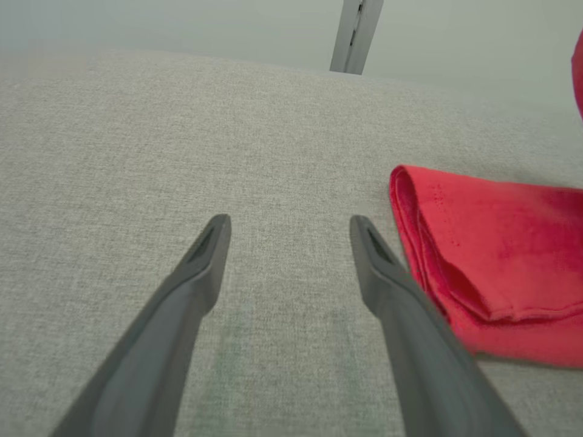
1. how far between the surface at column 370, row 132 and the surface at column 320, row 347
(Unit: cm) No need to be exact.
19
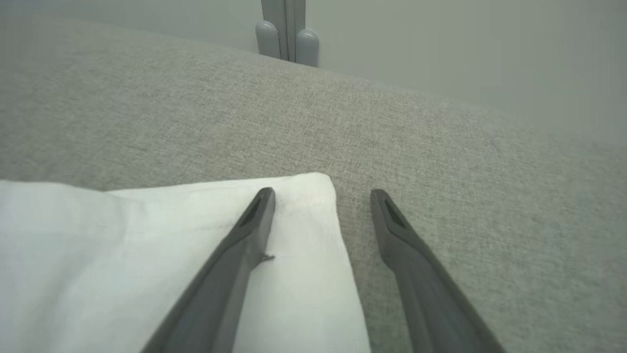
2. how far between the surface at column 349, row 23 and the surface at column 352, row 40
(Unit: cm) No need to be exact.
3
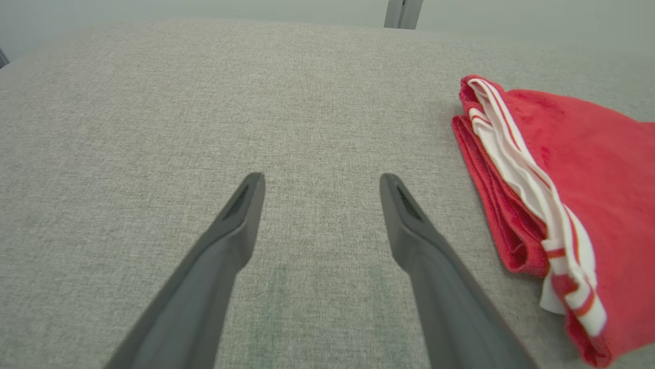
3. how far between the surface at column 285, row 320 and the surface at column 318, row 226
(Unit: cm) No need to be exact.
5
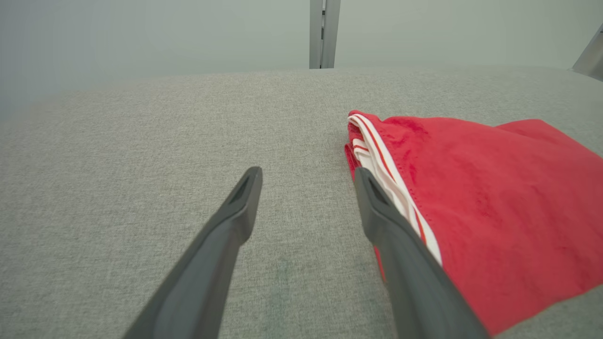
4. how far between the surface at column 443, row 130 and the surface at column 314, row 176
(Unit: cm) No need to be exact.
12
